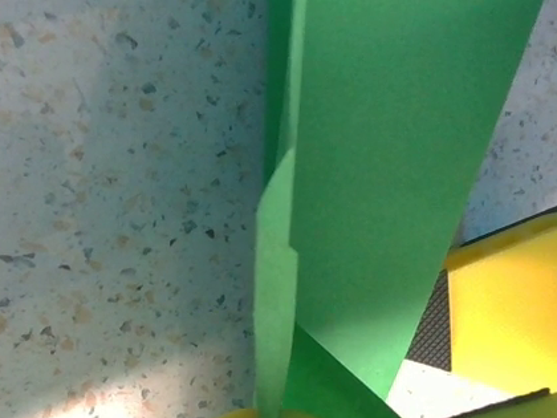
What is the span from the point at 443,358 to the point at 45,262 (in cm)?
10.5

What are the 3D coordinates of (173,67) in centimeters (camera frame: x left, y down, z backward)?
(2.4, -3.1, -11.7)

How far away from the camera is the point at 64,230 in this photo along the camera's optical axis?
0.11 meters

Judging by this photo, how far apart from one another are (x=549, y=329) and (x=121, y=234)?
11.4cm

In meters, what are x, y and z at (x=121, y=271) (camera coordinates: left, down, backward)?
(0.035, 0.014, -0.113)

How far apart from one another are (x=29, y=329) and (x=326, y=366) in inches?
2.57

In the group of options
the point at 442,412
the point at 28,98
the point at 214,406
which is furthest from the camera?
the point at 442,412

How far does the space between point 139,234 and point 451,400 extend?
0.12 metres

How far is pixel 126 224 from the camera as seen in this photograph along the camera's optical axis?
113 millimetres

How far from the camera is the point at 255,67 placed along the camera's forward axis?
12.7 cm

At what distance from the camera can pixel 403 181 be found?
0.13 m

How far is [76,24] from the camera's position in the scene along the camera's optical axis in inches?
4.20

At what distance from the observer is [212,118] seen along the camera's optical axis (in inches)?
4.81

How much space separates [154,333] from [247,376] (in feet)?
0.09

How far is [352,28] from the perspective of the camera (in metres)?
0.12

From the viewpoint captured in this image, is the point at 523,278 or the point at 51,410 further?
the point at 523,278

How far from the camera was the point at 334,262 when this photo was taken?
122mm

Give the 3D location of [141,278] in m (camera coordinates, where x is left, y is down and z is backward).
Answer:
(0.031, 0.016, -0.115)

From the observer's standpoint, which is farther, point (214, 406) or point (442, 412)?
point (442, 412)

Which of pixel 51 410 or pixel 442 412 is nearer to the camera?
pixel 51 410

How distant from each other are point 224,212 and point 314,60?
1.60 inches

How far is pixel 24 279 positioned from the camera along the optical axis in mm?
103

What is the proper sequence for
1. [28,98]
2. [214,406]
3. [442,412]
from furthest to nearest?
[442,412] > [214,406] > [28,98]
